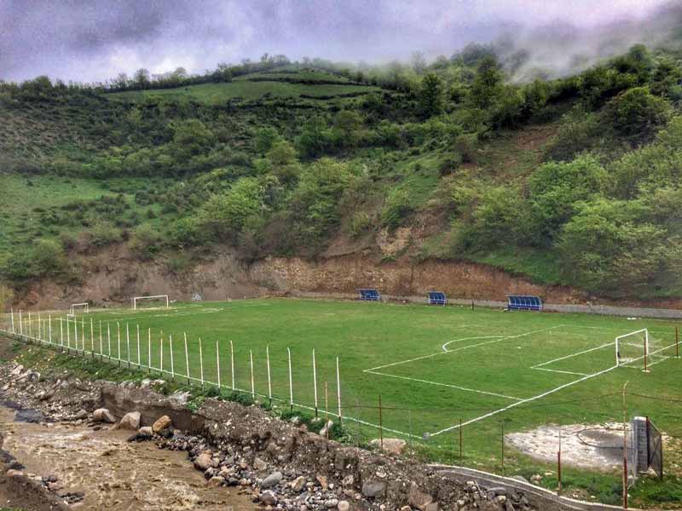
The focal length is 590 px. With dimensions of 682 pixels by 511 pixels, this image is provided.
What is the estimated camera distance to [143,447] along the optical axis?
1736 centimetres

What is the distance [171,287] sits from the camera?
187 feet

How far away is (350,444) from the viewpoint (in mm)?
14219

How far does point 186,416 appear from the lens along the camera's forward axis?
18.2 meters

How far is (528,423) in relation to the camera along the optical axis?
49.5 ft

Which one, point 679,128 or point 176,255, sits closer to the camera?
point 679,128

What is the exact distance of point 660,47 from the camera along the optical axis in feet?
218

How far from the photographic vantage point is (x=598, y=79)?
2126 inches

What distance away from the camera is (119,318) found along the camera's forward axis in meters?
40.8

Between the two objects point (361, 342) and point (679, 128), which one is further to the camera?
point (679, 128)

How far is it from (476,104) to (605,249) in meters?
35.2

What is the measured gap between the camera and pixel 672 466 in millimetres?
12109

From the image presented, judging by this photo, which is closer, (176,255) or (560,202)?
(560,202)

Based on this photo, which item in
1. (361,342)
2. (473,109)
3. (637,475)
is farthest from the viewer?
(473,109)

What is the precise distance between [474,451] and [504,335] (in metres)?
16.2

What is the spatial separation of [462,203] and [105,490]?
40.5 m

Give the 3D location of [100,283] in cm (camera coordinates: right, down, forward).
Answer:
(-2189, 252, 5375)

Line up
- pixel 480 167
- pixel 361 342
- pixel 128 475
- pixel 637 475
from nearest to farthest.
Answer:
pixel 637 475 → pixel 128 475 → pixel 361 342 → pixel 480 167

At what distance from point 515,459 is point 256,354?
1425 centimetres

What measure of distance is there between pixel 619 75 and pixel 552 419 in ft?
154

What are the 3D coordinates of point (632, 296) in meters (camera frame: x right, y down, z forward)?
(17.13, 2.43, 34.69)

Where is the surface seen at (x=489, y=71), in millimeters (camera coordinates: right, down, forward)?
(17705, -21967, 70375)

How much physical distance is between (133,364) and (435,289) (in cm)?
2824
